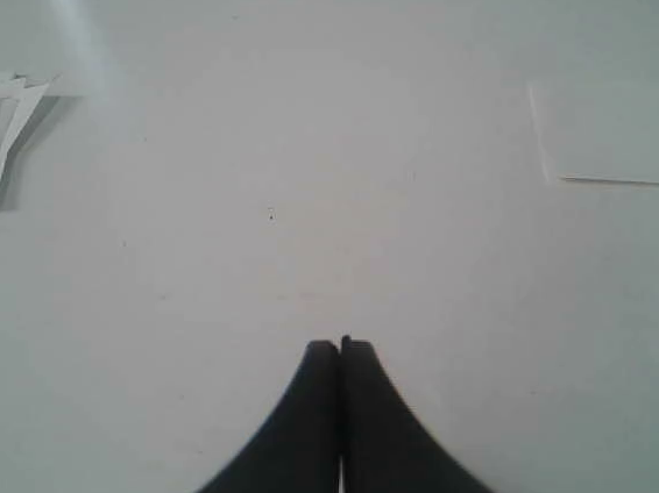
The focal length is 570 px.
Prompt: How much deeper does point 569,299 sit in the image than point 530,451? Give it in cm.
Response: 4.7cm

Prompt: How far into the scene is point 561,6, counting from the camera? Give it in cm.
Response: 47.6cm

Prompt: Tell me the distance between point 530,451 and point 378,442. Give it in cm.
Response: 16.6cm

